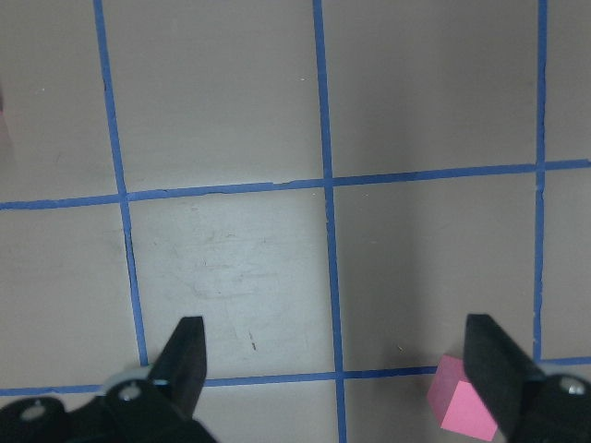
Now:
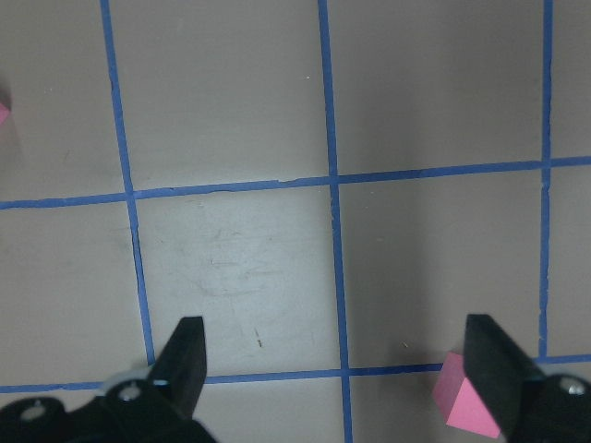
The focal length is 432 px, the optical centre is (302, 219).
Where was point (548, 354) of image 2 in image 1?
[542, 357]
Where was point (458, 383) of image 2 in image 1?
[453, 386]
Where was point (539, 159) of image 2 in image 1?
[534, 162]
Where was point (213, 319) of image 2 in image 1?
[207, 322]
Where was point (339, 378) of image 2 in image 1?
[333, 381]
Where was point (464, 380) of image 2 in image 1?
[459, 383]
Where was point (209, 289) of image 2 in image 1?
[202, 291]
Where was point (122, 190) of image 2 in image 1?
[115, 192]
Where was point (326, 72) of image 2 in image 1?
[321, 74]
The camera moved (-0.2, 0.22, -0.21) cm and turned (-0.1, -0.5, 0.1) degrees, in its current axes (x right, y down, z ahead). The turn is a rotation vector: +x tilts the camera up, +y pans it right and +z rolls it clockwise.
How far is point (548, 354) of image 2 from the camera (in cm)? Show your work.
In image 1: (542, 357)
Lens distortion: small
Corrected for the turn = (542, 357) rotated by (0.1, 0.5, -0.1) degrees = (547, 356)
Shift in y = 356 - 354 = 2 px, too small to triangulate
Depth ≈ 51.6 cm
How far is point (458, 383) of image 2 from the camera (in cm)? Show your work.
In image 1: (453, 386)
Lens distortion: small
Corrected for the turn = (453, 386) rotated by (0.1, 0.5, -0.1) degrees = (457, 385)
Shift in y = 385 - 383 = 2 px, too small to triangulate
Depth ≈ 46.9 cm
